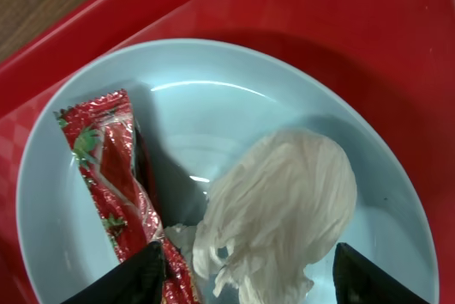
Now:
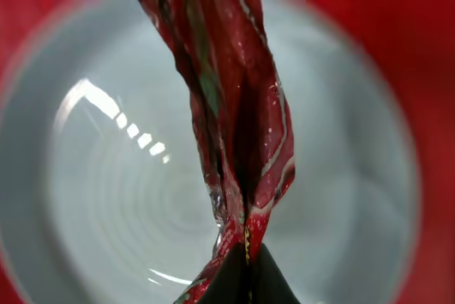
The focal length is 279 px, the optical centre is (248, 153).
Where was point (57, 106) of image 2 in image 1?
[66, 206]
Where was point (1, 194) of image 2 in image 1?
[52, 293]
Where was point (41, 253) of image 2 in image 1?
out of view
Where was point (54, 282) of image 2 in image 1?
out of view
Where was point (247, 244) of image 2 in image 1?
on the gripper
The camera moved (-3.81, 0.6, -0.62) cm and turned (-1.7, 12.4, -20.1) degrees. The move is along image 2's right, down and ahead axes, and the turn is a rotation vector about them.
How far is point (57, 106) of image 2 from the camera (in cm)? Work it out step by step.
Match in image 1: (66, 206)
Lens distortion: small
Corrected for the turn = (66, 206) rotated by (1.7, -12.4, 20.1) degrees = (-42, 117)
Disparity in x = -42 - 57 = -99 px
Pixels from centre = -42 - 248 = -290 px
Depth = (focal length × move right - pixels from centre × move ahead) / disparity = (279 × (-3.81) - (-290) × (-0.62)) / (-99) = (-1062.99 - 179.8) / (-99) = -1242.79 / (-99) = 12.6 cm
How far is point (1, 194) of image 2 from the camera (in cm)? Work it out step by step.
Match in image 1: (52, 293)
Lens distortion: small
Corrected for the turn = (52, 293) rotated by (1.7, -12.4, 20.1) degrees = (-99, 210)
Disparity in x = -99 - 1 = -100 px
Pixels from centre = -99 - 248 = -347 px
Depth = (focal length × move right - pixels from centre × move ahead) / disparity = (279 × (-3.81) - (-347) × (-0.62)) / (-100) = (-1062.99 - 215.14) / (-100) = -1278.13 / (-100) = 12.8 cm
